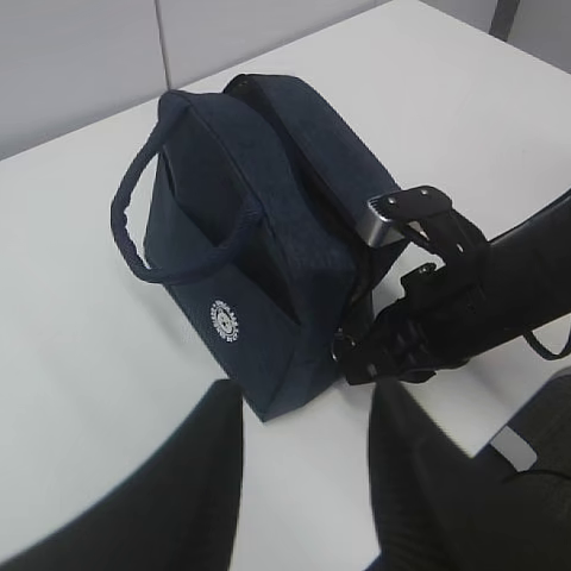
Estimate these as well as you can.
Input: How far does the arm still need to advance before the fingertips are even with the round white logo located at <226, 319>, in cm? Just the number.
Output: 29.4
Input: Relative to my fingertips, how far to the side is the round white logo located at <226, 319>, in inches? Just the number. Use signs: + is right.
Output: -2.2
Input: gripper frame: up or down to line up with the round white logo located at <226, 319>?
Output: down
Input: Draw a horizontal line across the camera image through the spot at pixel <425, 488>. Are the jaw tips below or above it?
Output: above
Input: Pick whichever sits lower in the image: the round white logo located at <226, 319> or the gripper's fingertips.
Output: the gripper's fingertips
